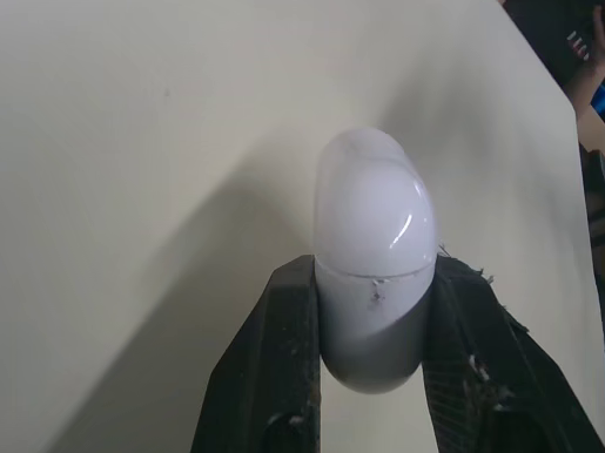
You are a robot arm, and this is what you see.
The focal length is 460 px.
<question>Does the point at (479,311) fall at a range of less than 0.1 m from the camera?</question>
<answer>yes</answer>
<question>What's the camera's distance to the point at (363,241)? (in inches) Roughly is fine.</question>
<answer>about 3 in</answer>
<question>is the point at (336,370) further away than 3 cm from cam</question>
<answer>yes</answer>
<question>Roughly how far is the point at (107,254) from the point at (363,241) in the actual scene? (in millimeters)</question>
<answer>about 58 mm</answer>
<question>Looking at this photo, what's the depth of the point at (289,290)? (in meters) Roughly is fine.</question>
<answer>about 0.07 m</answer>
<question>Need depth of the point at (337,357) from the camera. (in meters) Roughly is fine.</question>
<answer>about 0.08 m</answer>
